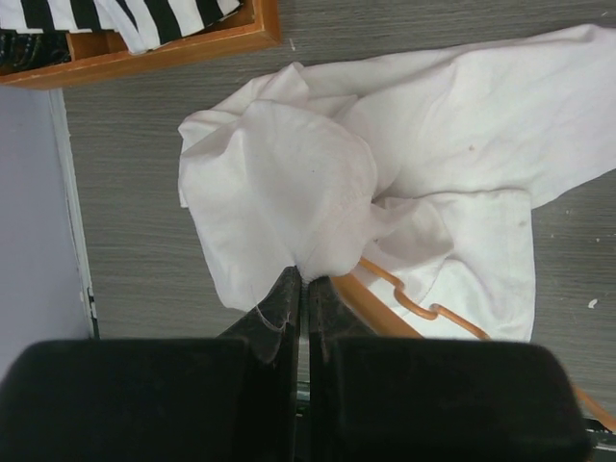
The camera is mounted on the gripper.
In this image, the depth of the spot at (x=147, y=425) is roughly 3 cm.
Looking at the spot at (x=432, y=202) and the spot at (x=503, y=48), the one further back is the spot at (x=432, y=202).
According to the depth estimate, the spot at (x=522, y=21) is 29 cm from the camera.
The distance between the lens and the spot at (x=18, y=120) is 40 cm.
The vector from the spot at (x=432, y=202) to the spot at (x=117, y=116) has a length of 32 cm.
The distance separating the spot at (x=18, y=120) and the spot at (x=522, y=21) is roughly 49 cm.
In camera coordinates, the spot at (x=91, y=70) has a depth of 33 cm.
